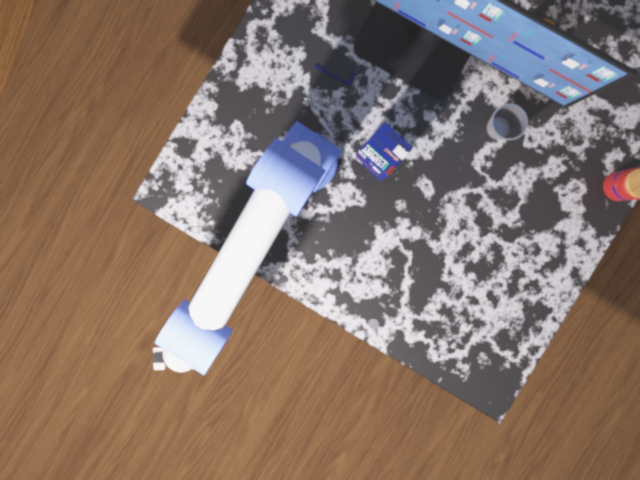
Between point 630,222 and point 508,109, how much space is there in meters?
0.965

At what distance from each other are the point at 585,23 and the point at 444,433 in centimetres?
124.2

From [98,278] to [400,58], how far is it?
1176 mm

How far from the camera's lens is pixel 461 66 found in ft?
6.209

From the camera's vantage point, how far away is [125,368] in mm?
2634

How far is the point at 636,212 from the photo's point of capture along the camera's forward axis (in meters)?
2.627

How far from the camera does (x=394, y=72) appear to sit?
1893 mm

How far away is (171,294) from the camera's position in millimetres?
2631

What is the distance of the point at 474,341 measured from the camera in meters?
1.911

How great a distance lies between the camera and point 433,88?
1.893 meters

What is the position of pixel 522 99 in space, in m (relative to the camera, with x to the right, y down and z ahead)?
(0.411, -0.285, 1.904)

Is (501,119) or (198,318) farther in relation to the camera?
(501,119)

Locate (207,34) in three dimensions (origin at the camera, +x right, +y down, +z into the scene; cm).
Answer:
(-31.4, -57.4, 262.0)

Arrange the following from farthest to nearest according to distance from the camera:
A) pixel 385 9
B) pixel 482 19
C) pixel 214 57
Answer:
pixel 214 57 > pixel 385 9 > pixel 482 19

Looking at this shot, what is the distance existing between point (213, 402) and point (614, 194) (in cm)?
130.1

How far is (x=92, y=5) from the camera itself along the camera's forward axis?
2.619 m

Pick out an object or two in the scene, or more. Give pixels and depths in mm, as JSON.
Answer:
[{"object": "box", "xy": [383, 152], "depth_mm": 1689}]

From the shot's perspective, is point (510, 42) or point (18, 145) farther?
point (18, 145)
